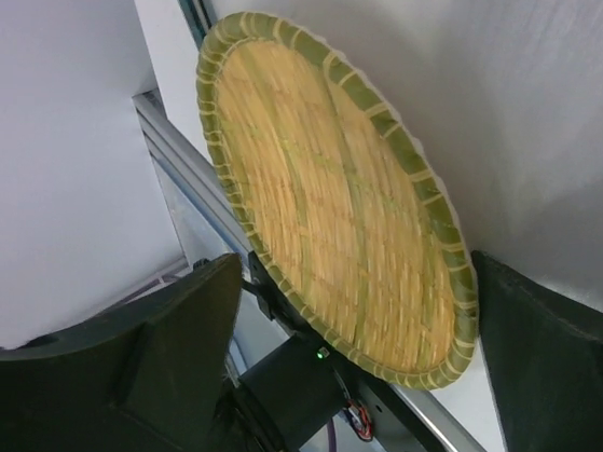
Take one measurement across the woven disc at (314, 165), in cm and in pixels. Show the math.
Real size ≈ 16.0 cm
Endpoints: (222, 19), (451, 381)
Apparent size = sqrt((451 - 222)^2 + (381 - 19)^2) = 428 px
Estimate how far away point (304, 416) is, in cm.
27.1
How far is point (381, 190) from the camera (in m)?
0.151
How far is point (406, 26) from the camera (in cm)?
12.2
